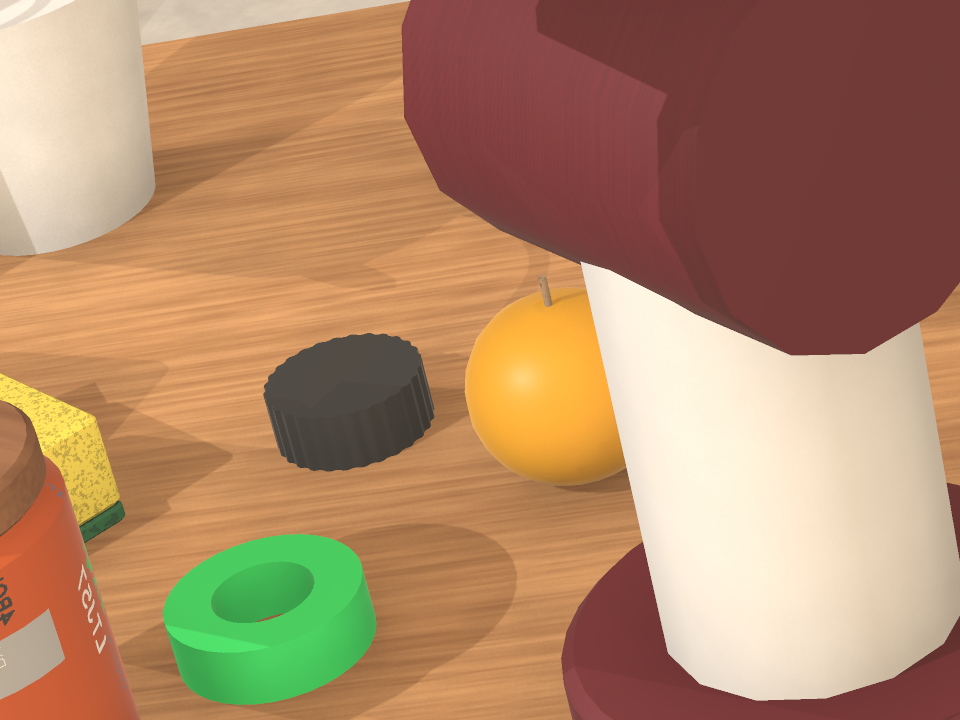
What's the camera's distance to the cap located at (x=349, y=402)? Measure in inches.
Answer: 43.4
How much distance separates the camera from the surface at (x=235, y=179)? Measure in inches.
Answer: 51.8
Ranking the surface at (x=866, y=465) and the surface at (x=485, y=351) by distance from the camera, which comes out farther?
Answer: surface at (x=485, y=351)
Is the surface at (x=880, y=189) nearer to the point the photo was taken from than the surface at (x=605, y=396)?
Answer: Yes
From this vantage point, how far off is the surface at (x=864, y=558)? Measure in inches.
Answer: 34.1
What is the distance between the surface at (x=866, y=465) and the cap located at (x=349, y=402), measured point to point? Measure in inches.
Answer: 11.2
Is the surface at (x=666, y=688) less than 19 inches away from where the picture was taken?
Answer: No
